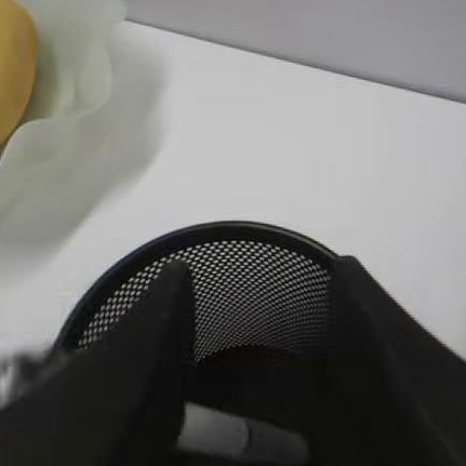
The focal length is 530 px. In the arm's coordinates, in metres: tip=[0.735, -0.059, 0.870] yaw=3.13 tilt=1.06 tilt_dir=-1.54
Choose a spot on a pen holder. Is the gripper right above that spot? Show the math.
Pen holder: pixel (244, 265)
Where the gripper would land: (276, 402)
Gap right in the picture ~ -0.007 m
Gap up in the picture ~ 0.027 m
Picture right, in the arm's axes = (cos(yaw), sin(yaw)) = (cos(3.13), sin(3.13)) = (-1.000, 0.012)
Picture up, in the arm's axes = (-sin(yaw), cos(yaw)) = (-0.012, -1.000)
Move = gap right * picture right + gap up * picture up = -0.007 * (-1.000, 0.012) + 0.027 * (-0.012, -1.000) = (0.007, -0.027) m
New position = tip + move = (0.735, -0.059) + (0.007, -0.027) = (0.742, -0.086) m
Length of the move = sqrt(0.007**2 + (-0.027)**2) = 0.028 m
Lined up (within 0.02 m)? 0.028 >= 0.02, so no
